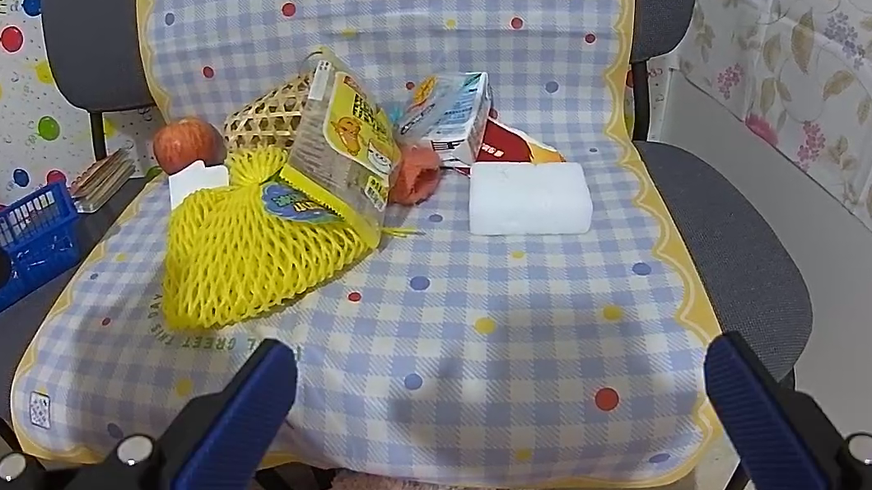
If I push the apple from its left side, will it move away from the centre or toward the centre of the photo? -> Toward the centre.
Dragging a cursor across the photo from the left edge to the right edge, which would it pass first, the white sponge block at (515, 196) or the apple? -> The apple.
